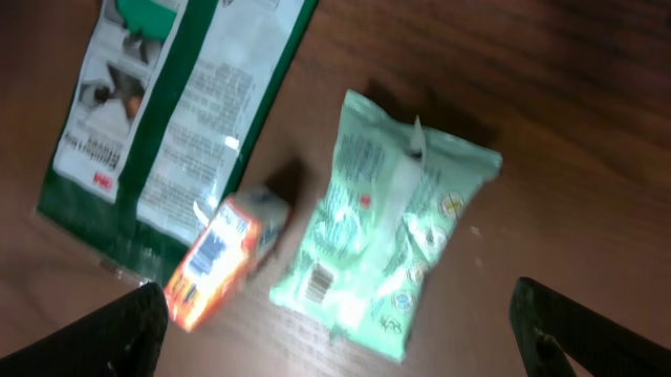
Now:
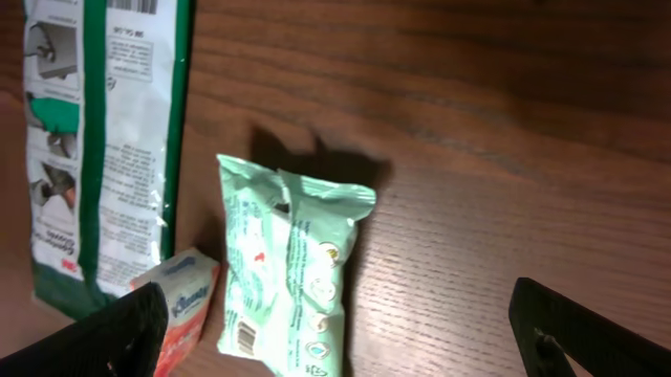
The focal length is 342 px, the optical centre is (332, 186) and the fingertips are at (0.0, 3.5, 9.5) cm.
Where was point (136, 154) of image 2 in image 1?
[236, 75]
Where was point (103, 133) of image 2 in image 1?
[198, 48]
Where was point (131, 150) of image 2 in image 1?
[231, 70]
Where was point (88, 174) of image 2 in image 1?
[164, 86]
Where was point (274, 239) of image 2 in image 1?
[392, 183]
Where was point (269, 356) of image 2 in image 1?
[342, 304]
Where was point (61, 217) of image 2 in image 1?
[113, 125]
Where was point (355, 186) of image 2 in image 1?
[483, 150]
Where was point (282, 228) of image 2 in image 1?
[409, 174]
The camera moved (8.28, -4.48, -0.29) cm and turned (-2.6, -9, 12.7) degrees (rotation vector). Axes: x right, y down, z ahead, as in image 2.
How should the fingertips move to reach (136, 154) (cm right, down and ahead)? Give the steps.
Same point in image 1: (236, 75)
Lens distortion: small
With the camera's turn undone = (236, 75) rotated by (2.6, 9, -12.7) degrees = (268, 80)
Shift in x = 268 - 136 = 132 px
Pixels from centre = 268 - 332 = -64 px
Depth = (focal length * move right - pixels from centre * move ahead) / shift = (342 * 8.28 - (-64) * (-0.29)) / 132 = (2831.76 - 18.56) / 132 = 2813.2 / 132 = 21.3 cm
Right of the camera = (x - centre x) * depth / focal length = (136 - 332) * 21.3 / 342 = -12.2 cm
Down from the camera = (y - centre y) * depth / focal length = (154 - 186) * 21.3 / 342 = -2.0 cm
Offset = (right, down, depth) - fingertips = (-12.2, -2.0, 21.3) - (0.0, 3.5, 9.5) = (-12.2, -5.5, 11.8) cm
Between the fingers? no
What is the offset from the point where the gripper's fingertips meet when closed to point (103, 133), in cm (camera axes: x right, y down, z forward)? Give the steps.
Same point in image 1: (198, 48)
Lens distortion: small
With the camera's turn undone = (198, 48) rotated by (2.6, 9, -12.7) degrees = (228, 64)
Shift in x = 228 - 103 = 125 px
Pixels from centre = 228 - 332 = -104 px
Depth = (focal length * move right - pixels from centre * move ahead) / shift = (342 * 8.28 - (-104) * (-0.29)) / 125 = (2831.76 - 30.16) / 125 = 2801.6 / 125 = 22.4 cm
Right of the camera: about -15.2 cm
Down from the camera: about -3.6 cm
Offset = (right, down, depth) - fingertips = (-15.2, -3.6, 22.4) - (0.0, 3.5, 9.5) = (-15.2, -7.1, 12.9) cm
Between the fingers? no
